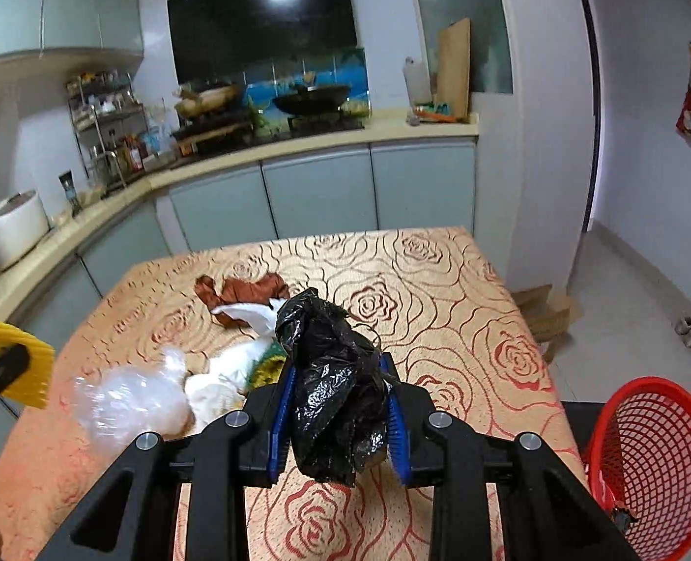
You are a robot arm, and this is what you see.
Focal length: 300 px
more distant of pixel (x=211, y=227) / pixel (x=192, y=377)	pixel (x=211, y=227)
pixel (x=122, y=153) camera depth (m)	0.934
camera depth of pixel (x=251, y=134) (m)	1.157
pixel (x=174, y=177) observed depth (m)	0.895
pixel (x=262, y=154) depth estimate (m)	0.900
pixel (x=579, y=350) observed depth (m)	0.946
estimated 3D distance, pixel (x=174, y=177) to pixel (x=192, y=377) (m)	0.915
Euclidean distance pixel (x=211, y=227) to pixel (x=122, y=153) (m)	0.571
